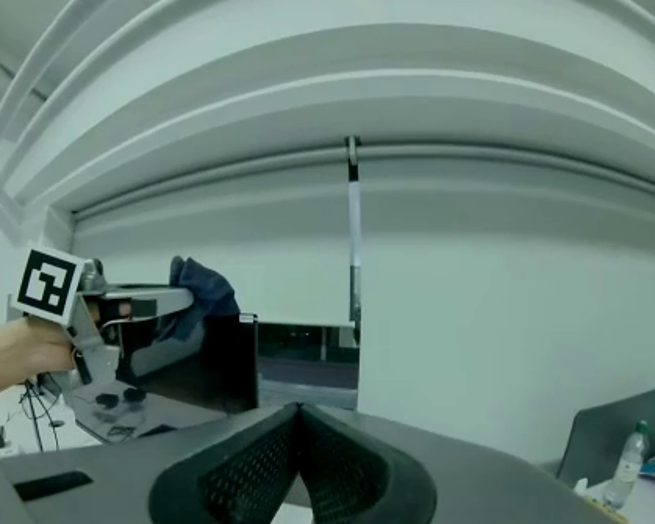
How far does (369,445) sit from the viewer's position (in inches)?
2.60

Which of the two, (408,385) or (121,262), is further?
(121,262)

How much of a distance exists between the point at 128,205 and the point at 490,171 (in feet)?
5.347

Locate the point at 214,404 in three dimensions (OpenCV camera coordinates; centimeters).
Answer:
(-17.7, 22.4, 30.7)

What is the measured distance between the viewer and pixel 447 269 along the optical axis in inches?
27.44

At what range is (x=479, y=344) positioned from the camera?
0.634 m

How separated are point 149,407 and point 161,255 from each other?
75.5cm

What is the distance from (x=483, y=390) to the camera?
1.971ft

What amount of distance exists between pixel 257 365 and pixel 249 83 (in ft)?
3.016

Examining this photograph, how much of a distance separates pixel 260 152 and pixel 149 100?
528mm

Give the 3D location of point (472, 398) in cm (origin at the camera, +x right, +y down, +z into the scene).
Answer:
(45.7, 40.1, 60.2)

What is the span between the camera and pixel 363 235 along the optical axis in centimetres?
76.3

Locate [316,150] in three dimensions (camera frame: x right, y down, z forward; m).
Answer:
(-0.034, -0.399, 0.821)

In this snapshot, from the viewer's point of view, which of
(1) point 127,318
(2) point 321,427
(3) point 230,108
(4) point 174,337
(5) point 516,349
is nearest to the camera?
(2) point 321,427

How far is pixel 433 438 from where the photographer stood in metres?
0.070

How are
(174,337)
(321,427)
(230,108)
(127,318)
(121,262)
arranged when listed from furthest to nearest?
(121,262) > (230,108) > (174,337) > (127,318) > (321,427)

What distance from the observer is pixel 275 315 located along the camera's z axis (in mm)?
756

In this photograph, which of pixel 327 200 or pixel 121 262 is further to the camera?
pixel 121 262

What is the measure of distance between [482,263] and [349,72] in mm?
730

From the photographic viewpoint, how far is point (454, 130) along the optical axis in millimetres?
714

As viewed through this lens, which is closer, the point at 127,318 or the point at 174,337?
the point at 127,318

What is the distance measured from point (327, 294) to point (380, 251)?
8.53 inches

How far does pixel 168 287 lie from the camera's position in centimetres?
23.9
